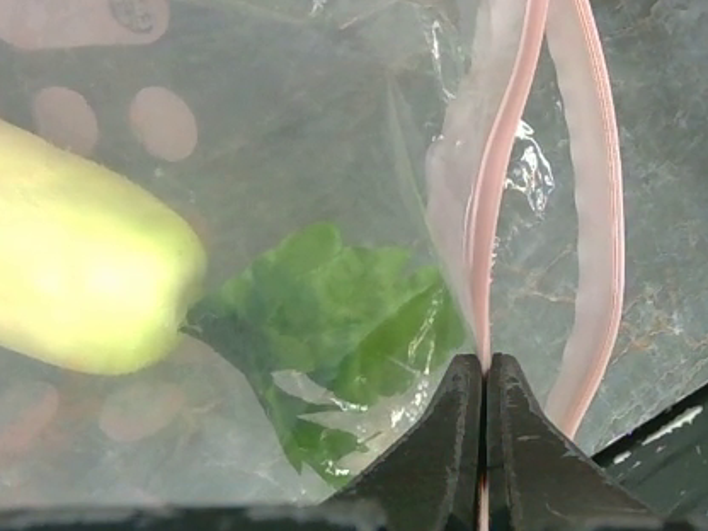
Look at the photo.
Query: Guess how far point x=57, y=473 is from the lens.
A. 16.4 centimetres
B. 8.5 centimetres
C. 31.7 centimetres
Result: C. 31.7 centimetres
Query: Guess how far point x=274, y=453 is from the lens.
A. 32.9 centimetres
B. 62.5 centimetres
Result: A. 32.9 centimetres
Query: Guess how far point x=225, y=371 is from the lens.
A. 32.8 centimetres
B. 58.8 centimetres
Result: A. 32.8 centimetres
